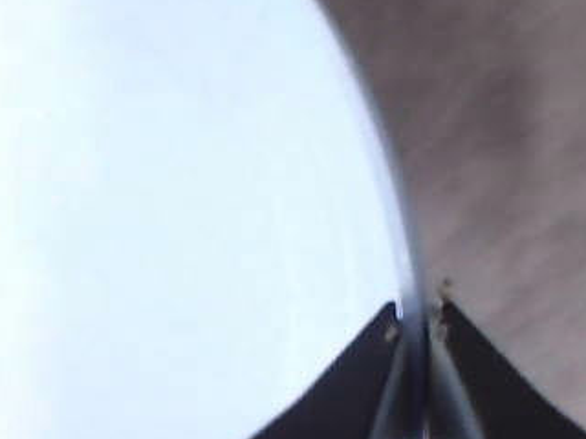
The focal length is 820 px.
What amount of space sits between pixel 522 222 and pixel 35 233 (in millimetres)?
125

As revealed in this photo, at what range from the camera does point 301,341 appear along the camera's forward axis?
169 mm

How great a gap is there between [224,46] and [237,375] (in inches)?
2.70

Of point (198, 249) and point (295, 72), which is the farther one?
point (198, 249)

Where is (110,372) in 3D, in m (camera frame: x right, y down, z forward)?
(-0.041, 0.035, 0.201)

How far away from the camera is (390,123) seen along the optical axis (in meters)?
0.251

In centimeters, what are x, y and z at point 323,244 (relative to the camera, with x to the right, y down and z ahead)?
(0.6, 0.5, 16.2)

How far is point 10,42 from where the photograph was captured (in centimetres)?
19.9

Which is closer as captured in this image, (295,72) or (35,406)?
(295,72)

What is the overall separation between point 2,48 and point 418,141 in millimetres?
113

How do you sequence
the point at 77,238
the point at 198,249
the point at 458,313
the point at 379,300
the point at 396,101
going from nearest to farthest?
the point at 458,313 → the point at 379,300 → the point at 198,249 → the point at 77,238 → the point at 396,101

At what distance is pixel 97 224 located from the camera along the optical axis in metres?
0.197

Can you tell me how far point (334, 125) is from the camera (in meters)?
0.153

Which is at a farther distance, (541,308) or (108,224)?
(541,308)

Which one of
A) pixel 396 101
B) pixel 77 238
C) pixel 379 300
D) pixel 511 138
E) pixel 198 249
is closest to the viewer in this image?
pixel 379 300

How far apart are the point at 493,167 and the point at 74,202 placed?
11.0 centimetres

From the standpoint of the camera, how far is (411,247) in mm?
126

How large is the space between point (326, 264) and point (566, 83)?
0.096 meters

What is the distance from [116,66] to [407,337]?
9.9 cm

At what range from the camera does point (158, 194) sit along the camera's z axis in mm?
185

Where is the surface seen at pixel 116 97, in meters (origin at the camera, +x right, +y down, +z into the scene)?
(-0.038, -0.027, 0.187)

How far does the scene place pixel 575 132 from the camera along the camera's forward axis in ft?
0.698

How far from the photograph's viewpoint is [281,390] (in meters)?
0.173
